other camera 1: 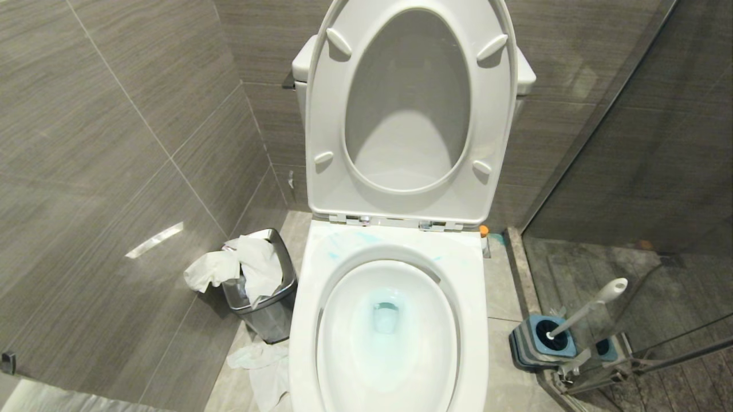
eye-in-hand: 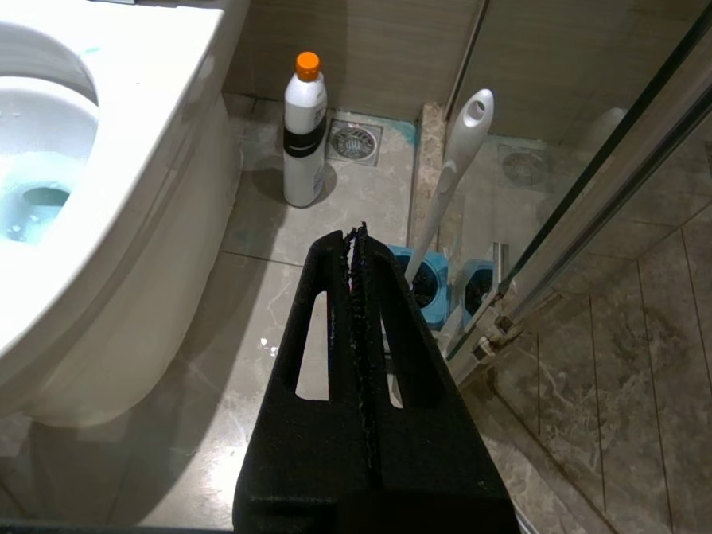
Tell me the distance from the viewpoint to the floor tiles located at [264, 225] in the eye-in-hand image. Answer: Estimated at 85.6 cm.
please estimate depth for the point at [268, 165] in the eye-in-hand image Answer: Depth: 92.2 cm.
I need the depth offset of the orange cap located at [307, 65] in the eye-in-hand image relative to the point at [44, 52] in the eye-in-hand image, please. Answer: Roughly 20.3 cm farther from the camera.
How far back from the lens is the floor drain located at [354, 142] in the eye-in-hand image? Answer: Around 97.9 cm.
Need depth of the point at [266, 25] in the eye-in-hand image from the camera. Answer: The point at [266, 25] in the eye-in-hand image sits about 86.9 cm away.
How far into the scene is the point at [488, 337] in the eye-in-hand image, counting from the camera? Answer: Roughly 48.8 cm.
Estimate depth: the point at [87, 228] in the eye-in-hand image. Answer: Somewhere near 35.8 cm.
